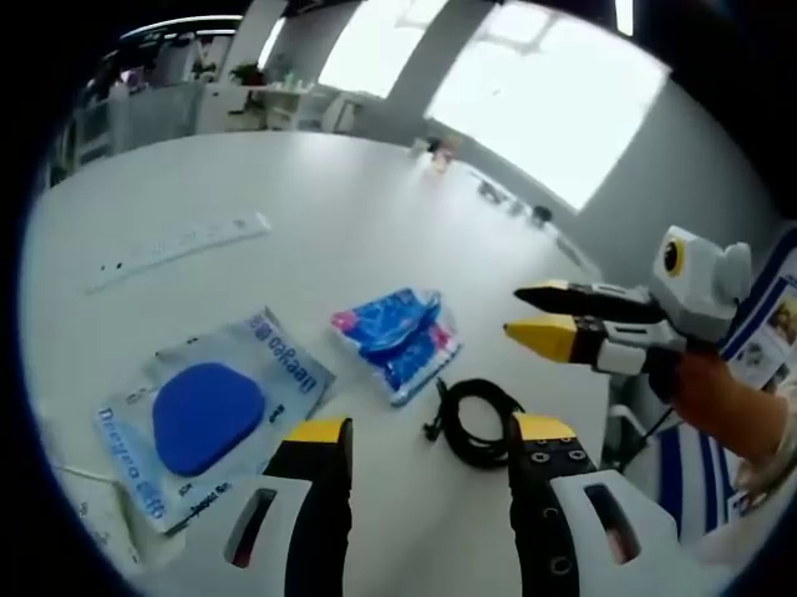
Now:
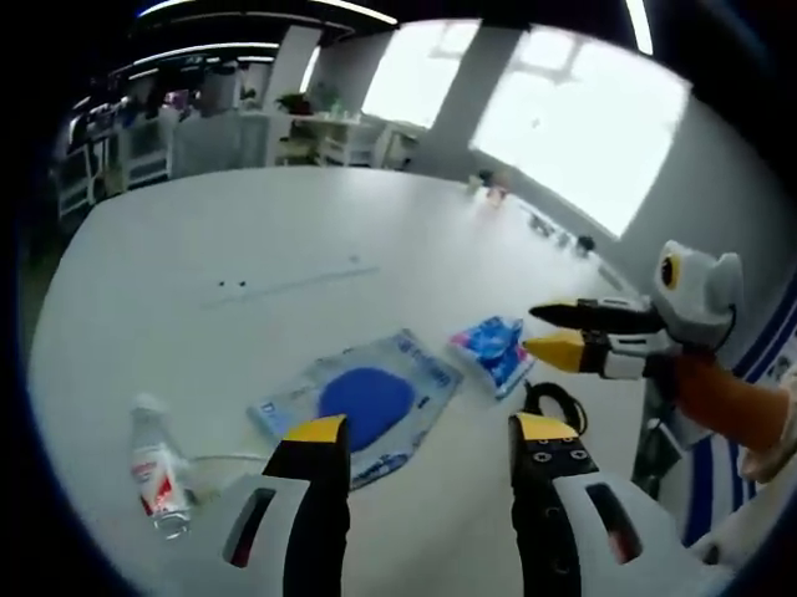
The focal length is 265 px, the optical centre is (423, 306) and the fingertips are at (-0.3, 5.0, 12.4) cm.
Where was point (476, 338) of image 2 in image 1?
[370, 319]
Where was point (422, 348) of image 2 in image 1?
[283, 336]
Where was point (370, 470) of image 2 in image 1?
[205, 503]
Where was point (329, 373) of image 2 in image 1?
[169, 371]
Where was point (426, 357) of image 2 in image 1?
[286, 349]
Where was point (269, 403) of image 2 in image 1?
[108, 408]
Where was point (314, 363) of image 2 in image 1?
[154, 357]
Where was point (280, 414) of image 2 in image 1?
[117, 423]
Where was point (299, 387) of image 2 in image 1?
[136, 389]
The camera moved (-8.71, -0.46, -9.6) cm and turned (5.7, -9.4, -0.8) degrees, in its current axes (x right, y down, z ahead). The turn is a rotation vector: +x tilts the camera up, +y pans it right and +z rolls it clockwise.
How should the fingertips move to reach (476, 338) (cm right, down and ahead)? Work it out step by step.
Match in image 1: (370, 319)
Lens distortion: small
Corrected for the turn = (370, 319) rotated by (-5.7, 9.4, 0.8) degrees = (414, 345)
Shift in x = 414 - 476 = -62 px
Pixels from centre = 414 - 423 = -9 px
Depth = (focal length × move right - pixels from centre × move ahead) / shift = (265 × (-8.71) - (-9) × (-9.6)) / (-62) = (-2308.15 - 86.4) / (-62) = -2394.55 / (-62) = 38.6 cm
Right of the camera ≈ 7.9 cm
Down from the camera ≈ 4.8 cm
From the fingertips = (right, down, depth) - fingertips = (7.9, 4.8, 38.6) - (-0.3, 5.0, 12.4) = (8.2, -0.2, 26.2) cm
Between the fingers? no
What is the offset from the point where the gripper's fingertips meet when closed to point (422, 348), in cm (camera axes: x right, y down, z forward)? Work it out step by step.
Match in image 1: (283, 336)
Lens distortion: too large to triangulate
Depth by eye ≈ 32.0 cm
Right of the camera = (x - centre x) × depth / focal length = (422 - 423) × 32.0 / 265 = -0.1 cm
Down from the camera = (y - centre y) × depth / focal length = (348 - 306) × 32.0 / 265 = 5.1 cm
From the fingertips = (right, down, depth) - fingertips = (-0.1, 5.1, 32.0) - (-0.3, 5.0, 12.4) = (0.2, 0.1, 19.6) cm
Between the fingers? no
